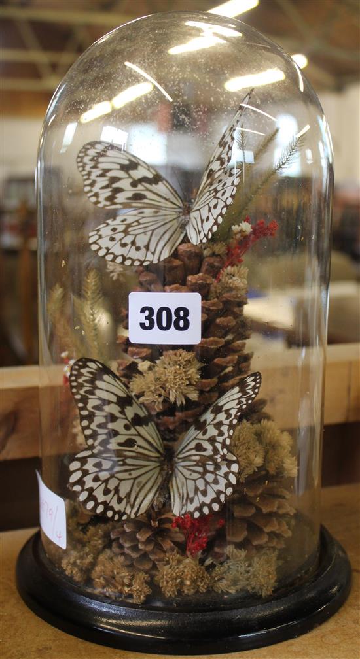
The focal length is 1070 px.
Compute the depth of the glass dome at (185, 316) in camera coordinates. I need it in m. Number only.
0.505
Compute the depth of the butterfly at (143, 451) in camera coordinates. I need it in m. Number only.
0.517
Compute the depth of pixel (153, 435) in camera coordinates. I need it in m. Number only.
0.517
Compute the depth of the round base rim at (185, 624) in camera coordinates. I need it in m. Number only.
0.502
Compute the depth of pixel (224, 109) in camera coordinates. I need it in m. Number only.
0.526
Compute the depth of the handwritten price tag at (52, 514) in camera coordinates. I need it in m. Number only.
0.553
